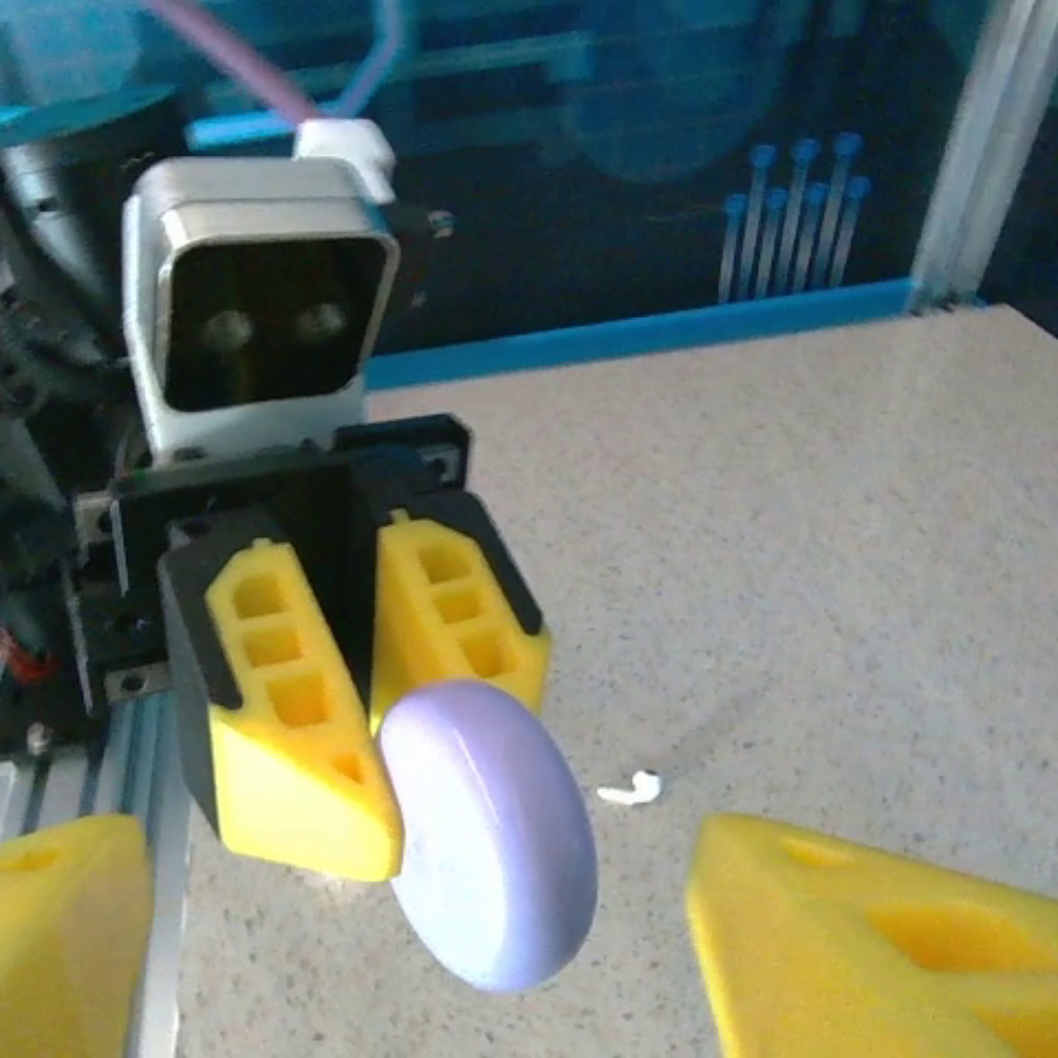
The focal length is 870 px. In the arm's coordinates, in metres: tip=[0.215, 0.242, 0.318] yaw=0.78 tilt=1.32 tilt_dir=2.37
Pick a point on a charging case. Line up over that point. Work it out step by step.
Charging case: pixel (490, 838)
Spot straight below the gripper: below the image
Gap right in the image ≈ 0.009 m
Gap up in the image ≈ 0.016 m
Image right, in the arm's axes = (cos(yaw), sin(yaw)) = (cos(0.78), sin(0.78)) = (0.711, 0.703)
Image up, in the arm's axes = (-sin(yaw), cos(yaw)) = (-0.703, 0.711)
Move = gap right * image right + gap up * image up = 0.009 * (0.711, 0.703) + 0.016 * (-0.703, 0.711) = (-0.005, 0.018) m
New position = tip + move = (0.215, 0.242) + (-0.005, 0.018) = (0.210, 0.260) m
Length of the move = sqrt((-0.005)^2 + 0.018^2) = 0.019 m
Lined up before moving (within 0.02 m)? 0.019 < 0.02, so yes
